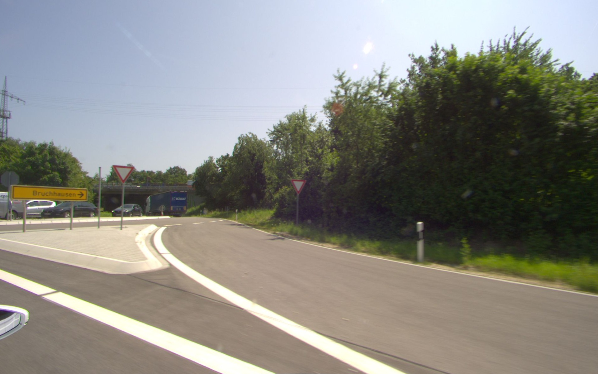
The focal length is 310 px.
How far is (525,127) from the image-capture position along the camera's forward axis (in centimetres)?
1028

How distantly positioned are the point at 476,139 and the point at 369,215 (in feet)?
21.4

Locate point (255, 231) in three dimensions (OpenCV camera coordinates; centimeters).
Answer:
(-243, 204, 1697)

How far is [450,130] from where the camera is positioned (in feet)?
37.8

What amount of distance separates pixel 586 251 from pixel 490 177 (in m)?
3.46

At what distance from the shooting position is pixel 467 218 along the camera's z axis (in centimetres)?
1177

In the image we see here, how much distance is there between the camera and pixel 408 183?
1404cm

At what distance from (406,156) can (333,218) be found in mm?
5285

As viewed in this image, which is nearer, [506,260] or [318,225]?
[506,260]

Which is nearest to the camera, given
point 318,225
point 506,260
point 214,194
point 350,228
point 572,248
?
point 506,260

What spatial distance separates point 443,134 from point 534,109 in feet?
10.3

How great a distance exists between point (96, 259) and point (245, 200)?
48.6 m

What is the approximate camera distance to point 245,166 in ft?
139

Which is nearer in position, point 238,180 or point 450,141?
point 450,141

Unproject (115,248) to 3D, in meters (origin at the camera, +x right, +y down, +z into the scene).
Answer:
(-4.80, 1.40, 7.98)

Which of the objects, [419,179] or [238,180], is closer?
[419,179]

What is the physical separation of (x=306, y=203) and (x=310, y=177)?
203 centimetres

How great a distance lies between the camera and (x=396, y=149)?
14564 millimetres

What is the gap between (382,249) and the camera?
1023 cm

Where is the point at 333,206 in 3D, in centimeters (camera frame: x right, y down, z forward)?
(228, 91, 2075)

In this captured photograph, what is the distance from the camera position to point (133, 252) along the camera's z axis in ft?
24.2

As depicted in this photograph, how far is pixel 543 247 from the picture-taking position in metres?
9.26

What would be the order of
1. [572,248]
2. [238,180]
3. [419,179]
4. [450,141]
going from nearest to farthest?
1. [572,248]
2. [450,141]
3. [419,179]
4. [238,180]
